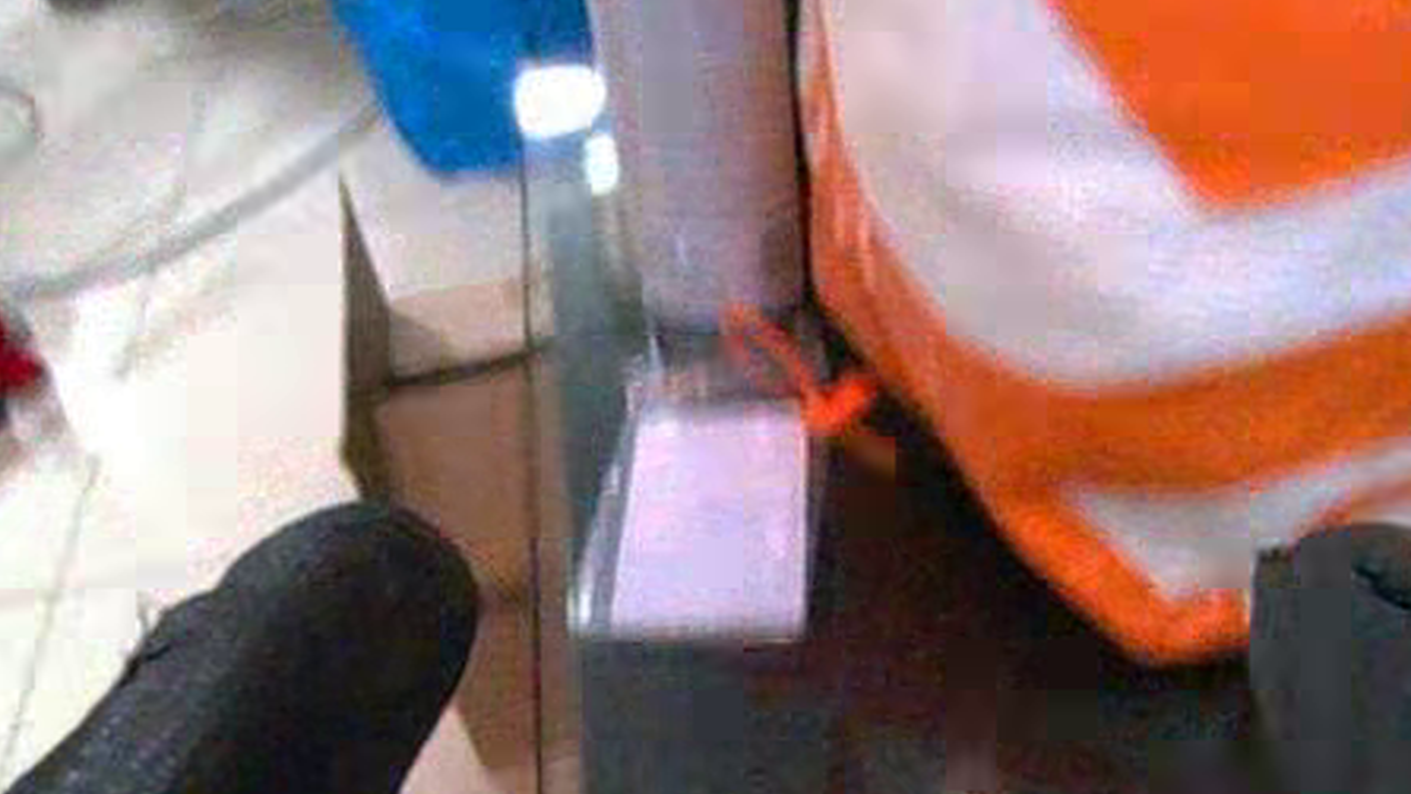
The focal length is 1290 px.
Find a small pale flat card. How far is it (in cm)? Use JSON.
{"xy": [710, 520], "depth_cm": 37.9}
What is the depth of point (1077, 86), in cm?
23.2
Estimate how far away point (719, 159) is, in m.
0.372
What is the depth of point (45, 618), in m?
1.071
